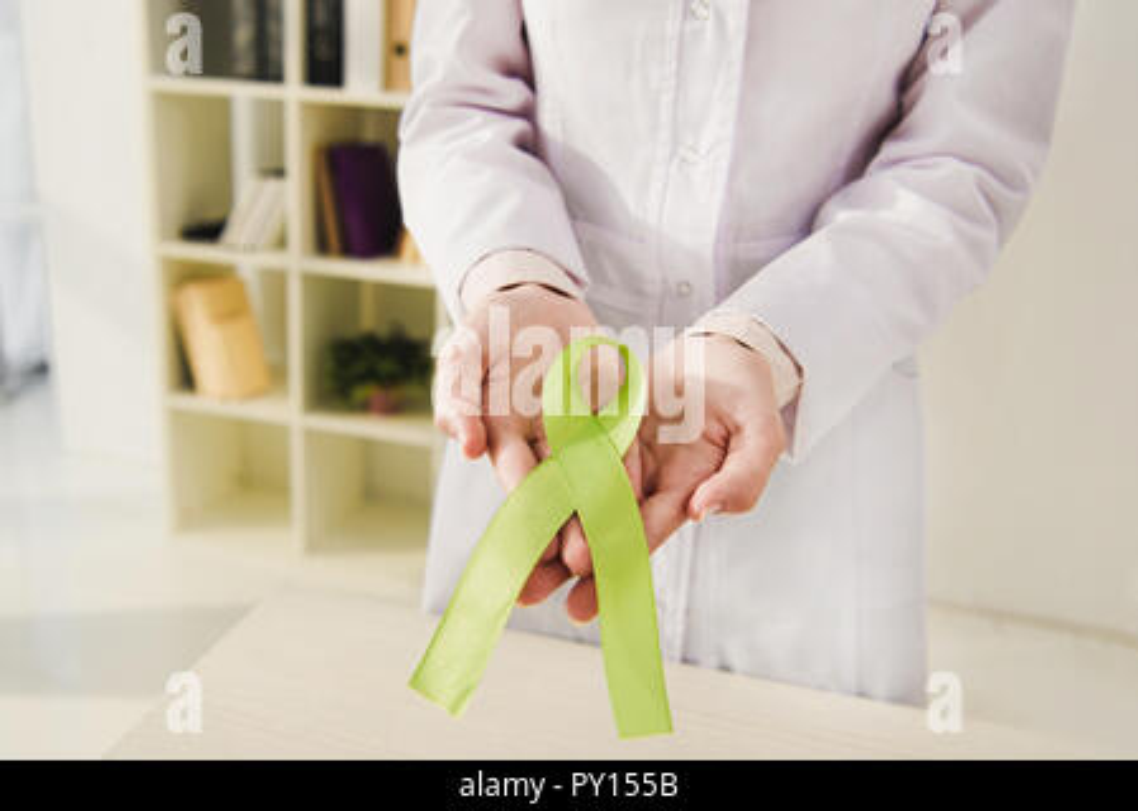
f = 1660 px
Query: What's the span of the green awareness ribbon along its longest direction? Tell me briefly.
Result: 0.7 feet end to end.
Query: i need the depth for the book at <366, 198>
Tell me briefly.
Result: Roughly 8.6 feet from the viewpoint.
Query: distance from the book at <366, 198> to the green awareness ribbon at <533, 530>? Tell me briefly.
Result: Around 5.8 feet, point to point.
